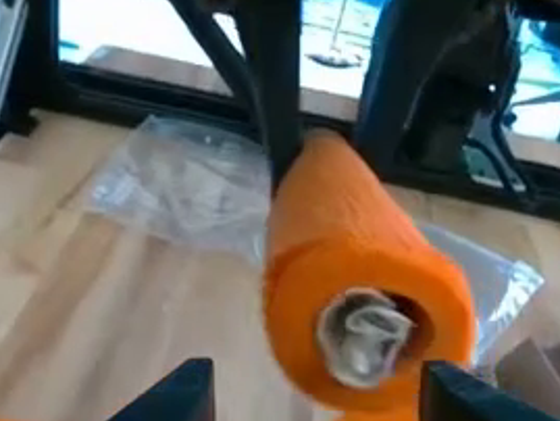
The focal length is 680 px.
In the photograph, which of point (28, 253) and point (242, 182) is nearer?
point (28, 253)

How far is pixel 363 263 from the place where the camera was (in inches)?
4.20

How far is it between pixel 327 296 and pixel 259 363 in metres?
0.283

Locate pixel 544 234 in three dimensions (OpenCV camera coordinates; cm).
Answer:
(22.3, 2.1, 57.8)

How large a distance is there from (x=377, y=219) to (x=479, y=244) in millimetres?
442

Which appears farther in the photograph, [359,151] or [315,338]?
[359,151]

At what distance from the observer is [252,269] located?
0.454m

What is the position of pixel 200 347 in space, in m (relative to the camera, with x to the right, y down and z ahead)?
(-0.046, 0.079, 0.383)

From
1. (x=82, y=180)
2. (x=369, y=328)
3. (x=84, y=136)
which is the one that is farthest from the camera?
(x=84, y=136)

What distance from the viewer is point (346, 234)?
11.0cm

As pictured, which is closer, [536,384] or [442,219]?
[536,384]

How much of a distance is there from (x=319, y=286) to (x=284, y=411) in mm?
263

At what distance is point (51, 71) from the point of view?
57.7 cm

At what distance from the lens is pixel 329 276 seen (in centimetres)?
10.7

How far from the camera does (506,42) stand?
0.537 meters

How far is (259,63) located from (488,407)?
11.5 centimetres

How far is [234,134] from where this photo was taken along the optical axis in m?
0.579

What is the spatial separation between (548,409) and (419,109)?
0.287 m

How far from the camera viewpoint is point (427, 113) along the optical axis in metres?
0.580

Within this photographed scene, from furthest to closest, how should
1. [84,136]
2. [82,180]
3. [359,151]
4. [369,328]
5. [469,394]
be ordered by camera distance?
[84,136] > [82,180] > [359,151] > [369,328] > [469,394]

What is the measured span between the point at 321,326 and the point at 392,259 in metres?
0.016

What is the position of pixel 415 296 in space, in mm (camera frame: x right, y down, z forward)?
(22, 14, 108)

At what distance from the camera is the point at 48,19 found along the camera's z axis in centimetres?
55.8
